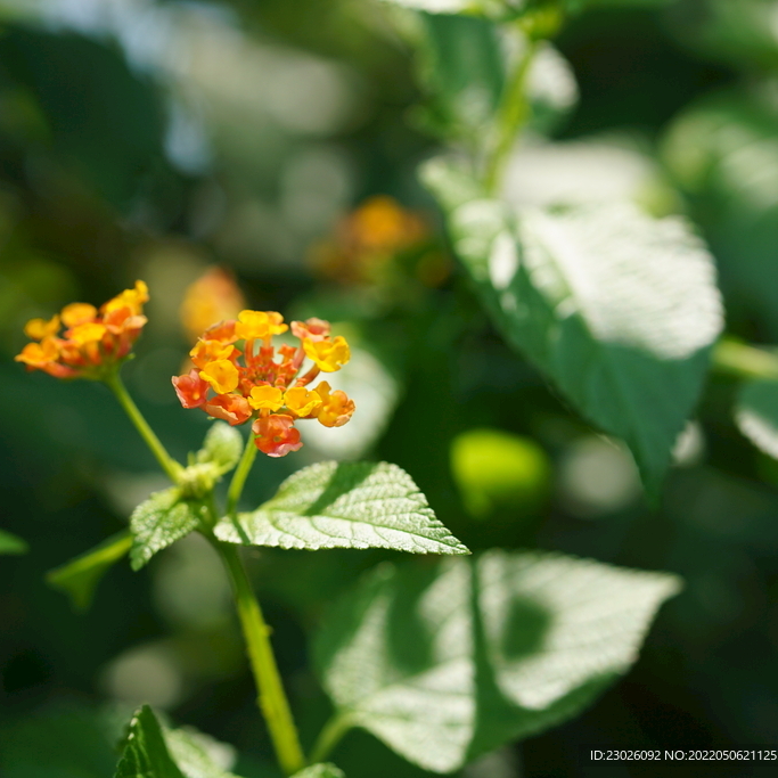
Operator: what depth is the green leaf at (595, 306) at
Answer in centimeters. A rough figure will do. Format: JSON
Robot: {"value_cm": 22}
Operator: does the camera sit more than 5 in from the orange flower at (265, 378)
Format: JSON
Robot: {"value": true}
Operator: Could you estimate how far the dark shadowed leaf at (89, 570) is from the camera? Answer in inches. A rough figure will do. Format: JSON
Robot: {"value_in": 8}
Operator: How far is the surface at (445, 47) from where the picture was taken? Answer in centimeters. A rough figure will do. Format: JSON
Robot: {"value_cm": 28}
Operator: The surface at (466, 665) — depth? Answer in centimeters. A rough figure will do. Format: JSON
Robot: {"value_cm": 21}
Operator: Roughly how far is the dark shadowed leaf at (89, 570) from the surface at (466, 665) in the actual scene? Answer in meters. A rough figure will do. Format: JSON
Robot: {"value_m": 0.07}
